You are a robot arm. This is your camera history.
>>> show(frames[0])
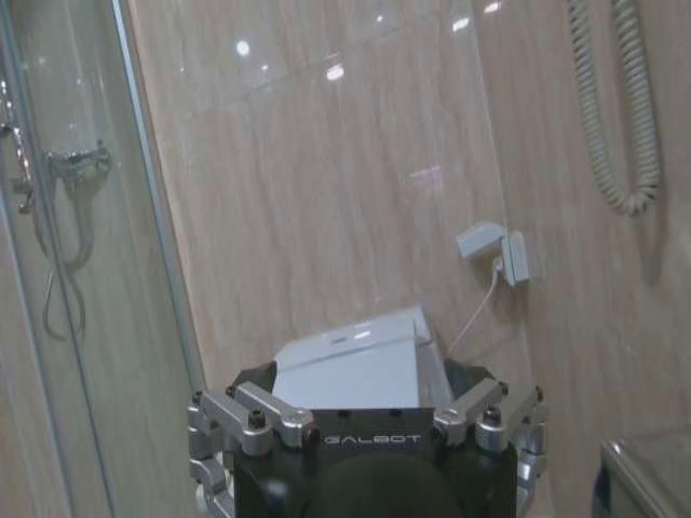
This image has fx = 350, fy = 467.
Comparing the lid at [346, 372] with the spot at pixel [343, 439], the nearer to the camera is the spot at pixel [343, 439].
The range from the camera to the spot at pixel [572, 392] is 73 centimeters.
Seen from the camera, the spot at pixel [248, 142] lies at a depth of 119 centimeters.
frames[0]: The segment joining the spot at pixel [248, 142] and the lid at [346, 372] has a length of 71 centimeters.
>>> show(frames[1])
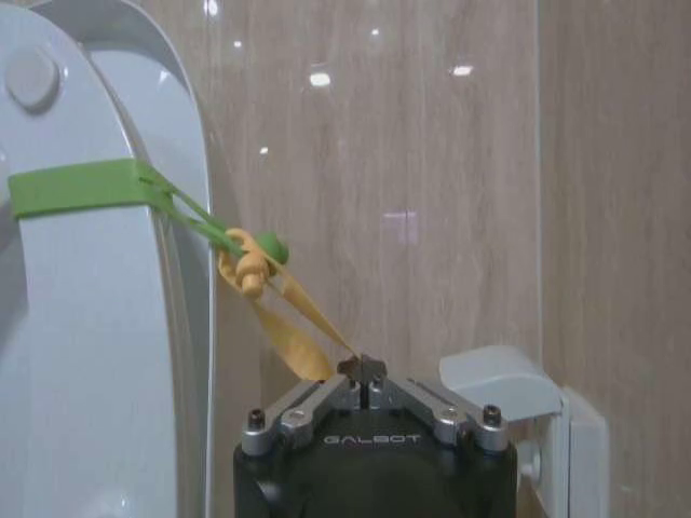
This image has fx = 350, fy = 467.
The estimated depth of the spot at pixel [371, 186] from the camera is 54 centimeters.
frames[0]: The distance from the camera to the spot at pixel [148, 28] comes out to 125 centimeters.
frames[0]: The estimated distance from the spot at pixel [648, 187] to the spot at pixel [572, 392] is 48 centimeters.
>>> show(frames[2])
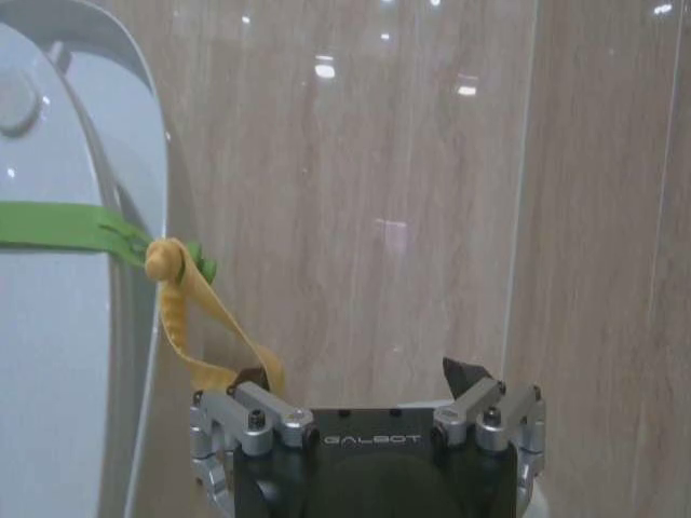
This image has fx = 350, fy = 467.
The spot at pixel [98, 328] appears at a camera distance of 17 centimeters.
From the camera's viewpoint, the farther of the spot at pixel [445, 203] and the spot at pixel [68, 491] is the spot at pixel [445, 203].
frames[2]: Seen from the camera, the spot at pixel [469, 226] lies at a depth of 53 centimeters.
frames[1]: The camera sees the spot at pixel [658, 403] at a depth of 29 centimeters.
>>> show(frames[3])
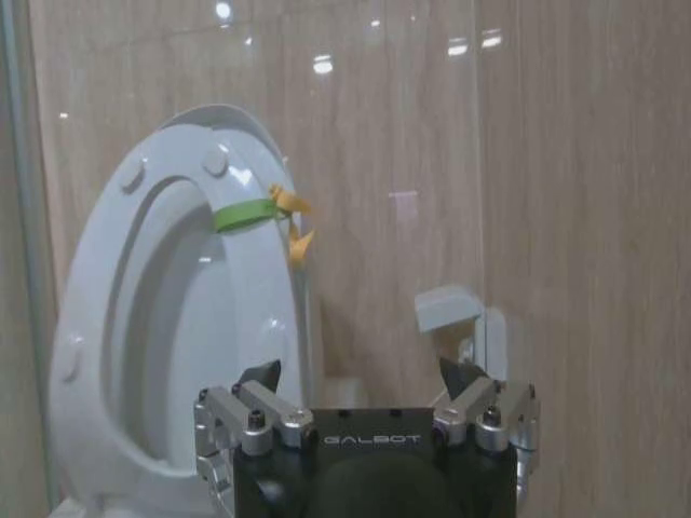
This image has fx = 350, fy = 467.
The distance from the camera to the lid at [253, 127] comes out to 56 centimeters.
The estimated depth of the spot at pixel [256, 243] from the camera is 46 centimeters.
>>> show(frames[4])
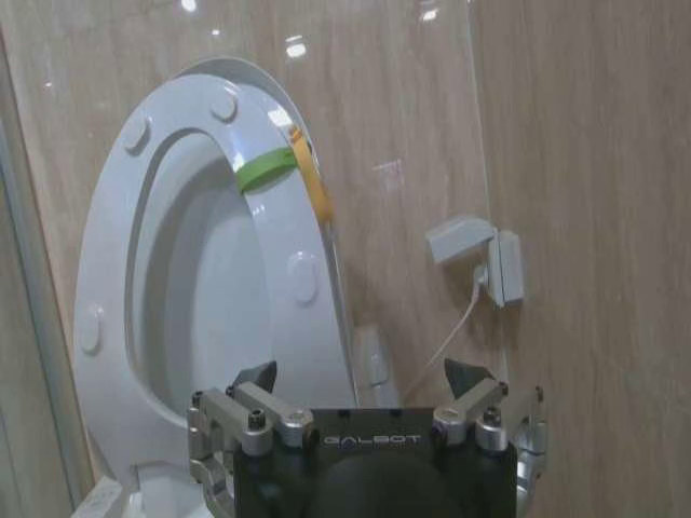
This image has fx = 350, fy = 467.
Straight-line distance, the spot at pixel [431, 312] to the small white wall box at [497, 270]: 19 centimeters.
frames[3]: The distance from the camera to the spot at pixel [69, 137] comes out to 90 centimeters.
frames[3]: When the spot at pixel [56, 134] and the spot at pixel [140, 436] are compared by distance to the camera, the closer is the spot at pixel [140, 436].
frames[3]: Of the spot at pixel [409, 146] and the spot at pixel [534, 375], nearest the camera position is the spot at pixel [534, 375].
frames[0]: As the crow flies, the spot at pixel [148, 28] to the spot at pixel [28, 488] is 143 centimeters.
